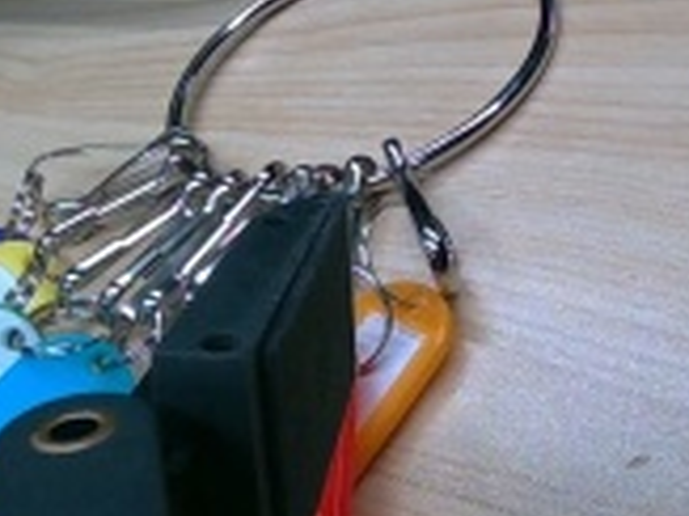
quick q: the surface at [217, 95] farther from cam than the surface at [259, 399]? Yes or no?
yes

I want to know how far the surface at [593, 336] is from the camera. I need it in cm. Tell me briefly.
13.7 centimeters, roughly.

I'd like to know the distance between the surface at [217, 95] and the surface at [648, 103]. I need it in cm. Tell me briefly.
10.2 centimeters or so.

In three-dimensional space, how far apart are the surface at [259, 399] and the surface at [526, 395], in cm? Answer in a sentence.
They're about 7.3 centimeters apart.

Which sits in front relative to the camera, the surface at [526, 395] or the surface at [648, 103]? Answer in a sentence.
Pretty sure it's the surface at [526, 395].

Estimate depth: the surface at [416, 277]. I need it in cm. Tell me briefly.
15.8 centimeters, roughly.

Camera distance of the surface at [399, 209], in cm? Answer in a sentence.
I'd say 17.0 centimeters.

